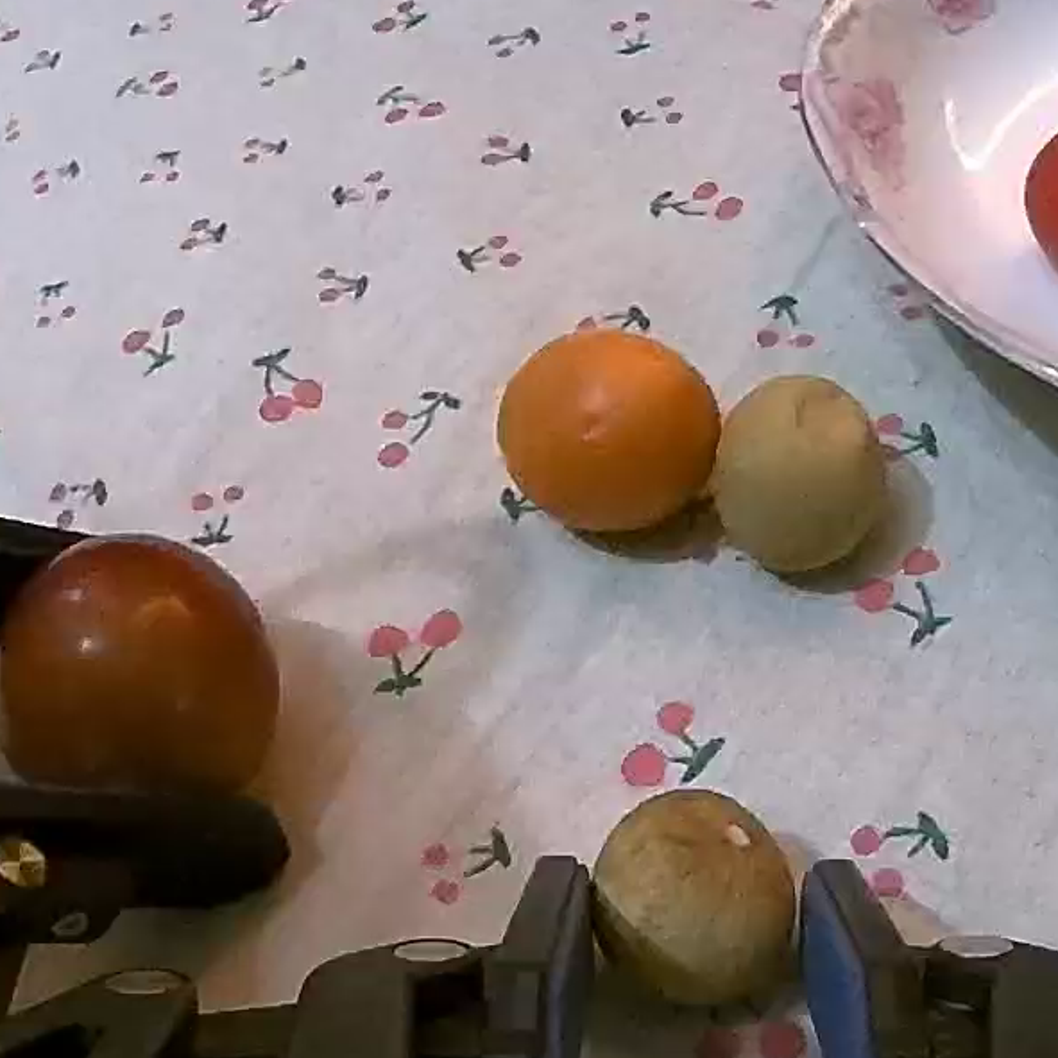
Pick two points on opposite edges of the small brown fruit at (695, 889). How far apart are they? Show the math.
Physical size ≈ 2.5 cm
Edge pixels: (689, 1009), (701, 789)
Size in pixels = √((701 − 689)² + (1009 − 789)²) = 220 px
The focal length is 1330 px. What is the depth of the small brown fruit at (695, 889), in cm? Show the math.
Distance = focal length × physical size / size in pixels = 1330 × 2.5 / 220 = 15.1 cm
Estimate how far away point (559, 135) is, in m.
0.273
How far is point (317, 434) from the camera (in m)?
0.228
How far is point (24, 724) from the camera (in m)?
0.162
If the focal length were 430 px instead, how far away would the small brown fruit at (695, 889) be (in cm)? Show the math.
Distance = focal length × physical size / size in pixels = 430 × 2.5 / 220 = 4.9 cm
